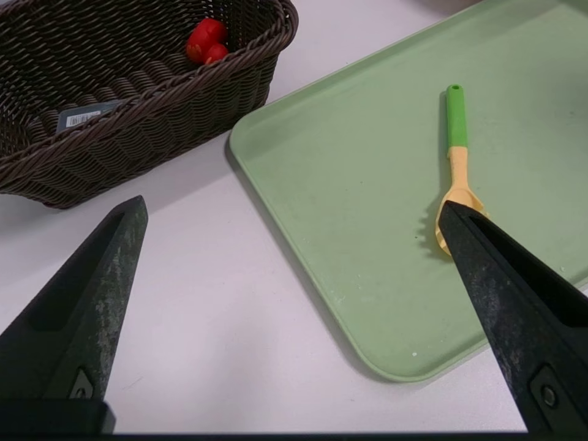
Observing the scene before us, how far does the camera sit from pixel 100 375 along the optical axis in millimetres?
82

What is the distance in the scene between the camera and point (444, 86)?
0.38m

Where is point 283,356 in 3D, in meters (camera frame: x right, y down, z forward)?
(-0.008, 0.095, 0.276)

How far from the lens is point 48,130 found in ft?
1.29

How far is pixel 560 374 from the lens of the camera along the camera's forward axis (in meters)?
0.08

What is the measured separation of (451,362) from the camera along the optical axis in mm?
259

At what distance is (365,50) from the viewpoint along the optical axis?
16.62 inches

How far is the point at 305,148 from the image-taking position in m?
0.36

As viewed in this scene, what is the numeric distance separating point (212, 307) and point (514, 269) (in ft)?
0.78

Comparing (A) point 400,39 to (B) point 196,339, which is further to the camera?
(A) point 400,39

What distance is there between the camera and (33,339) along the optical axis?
67 millimetres

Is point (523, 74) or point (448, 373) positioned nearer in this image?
point (448, 373)

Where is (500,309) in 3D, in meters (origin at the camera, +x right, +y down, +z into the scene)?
(0.048, 0.021, 0.096)

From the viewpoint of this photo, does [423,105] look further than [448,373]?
Yes

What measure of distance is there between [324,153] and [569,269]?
20.1cm

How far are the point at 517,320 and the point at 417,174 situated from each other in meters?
0.26

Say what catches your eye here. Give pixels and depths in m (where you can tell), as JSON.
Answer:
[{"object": "red duck toy", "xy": [206, 41], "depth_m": 0.381}, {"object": "green handle", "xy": [457, 119], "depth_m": 0.346}, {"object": "barcode label", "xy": [82, 117]}, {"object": "green tray", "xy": [361, 245], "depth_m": 0.310}]

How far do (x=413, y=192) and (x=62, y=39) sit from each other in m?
0.36
